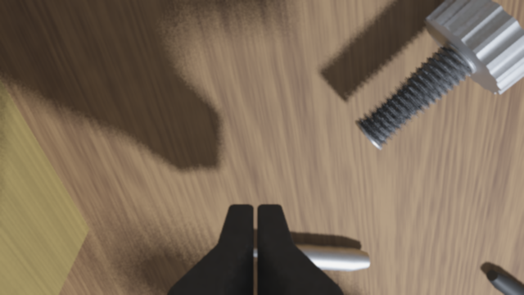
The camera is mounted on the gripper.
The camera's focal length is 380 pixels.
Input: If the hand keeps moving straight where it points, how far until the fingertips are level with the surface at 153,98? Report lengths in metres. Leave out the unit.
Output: 0.022
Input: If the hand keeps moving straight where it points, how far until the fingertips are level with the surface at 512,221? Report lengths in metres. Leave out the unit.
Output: 0.035
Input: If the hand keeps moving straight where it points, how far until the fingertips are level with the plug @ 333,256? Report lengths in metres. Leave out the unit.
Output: 0.023
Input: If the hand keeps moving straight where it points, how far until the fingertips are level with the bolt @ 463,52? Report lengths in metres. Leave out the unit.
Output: 0.006
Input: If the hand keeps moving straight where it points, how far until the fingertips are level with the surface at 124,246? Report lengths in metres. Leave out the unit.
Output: 0.026
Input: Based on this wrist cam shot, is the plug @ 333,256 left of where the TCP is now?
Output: no
